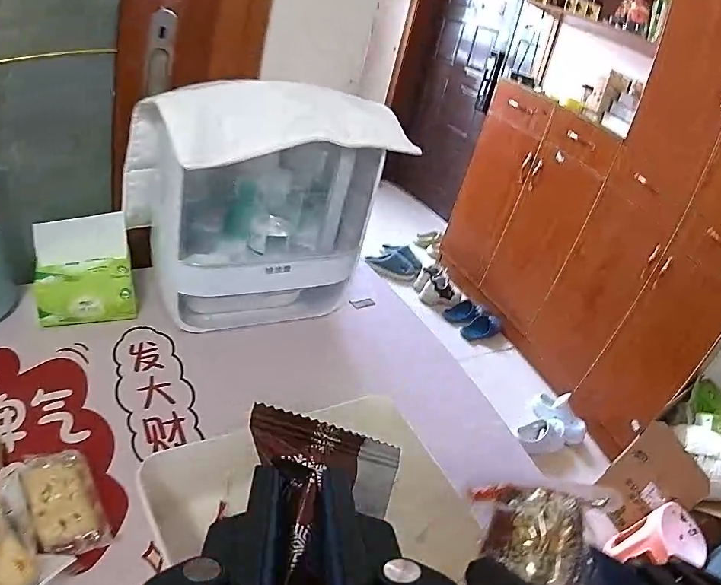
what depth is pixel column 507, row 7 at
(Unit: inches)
About 92.0 inches.
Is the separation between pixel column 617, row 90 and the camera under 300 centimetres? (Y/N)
Y.
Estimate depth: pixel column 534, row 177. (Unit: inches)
About 74.3 inches.
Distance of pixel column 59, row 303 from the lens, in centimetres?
About 48.3 centimetres.
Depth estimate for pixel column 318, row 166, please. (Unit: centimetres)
About 52.1 centimetres.
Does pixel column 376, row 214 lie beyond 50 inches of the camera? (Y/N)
Y.
